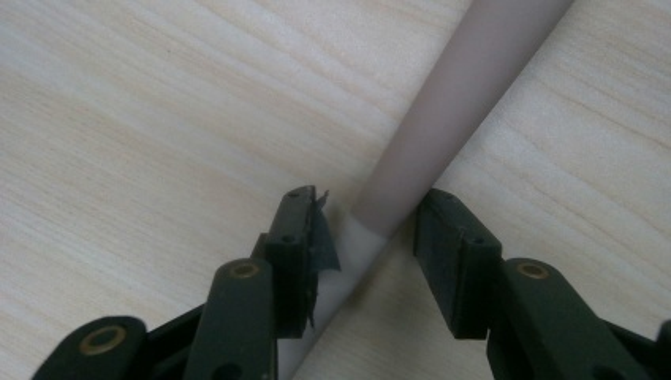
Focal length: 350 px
(1) The spot at pixel (625, 189) — depth?
Solution: 11.3 centimetres.
(2) Does the spot at pixel (98, 353) or the spot at pixel (450, 148) sit farther from the camera?
Solution: The spot at pixel (450, 148).
(3) I'd like to know the distance between the spot at pixel (325, 339) and the spot at pixel (625, 189).
Solution: 11.4 centimetres.
(4) the camera and the spot at pixel (570, 168) less than 8 centimetres apart? Answer yes or no.
Solution: No.
(5) Find the depth of the spot at pixel (624, 179).
Solution: 11.3 centimetres.
(6) Check whether the distance from the camera to the spot at pixel (375, 89) is below 6 centimetres. Answer yes or no.
Solution: No.
(7) What's the range from the camera to the spot at pixel (325, 339)?
Solution: 12.4 centimetres.
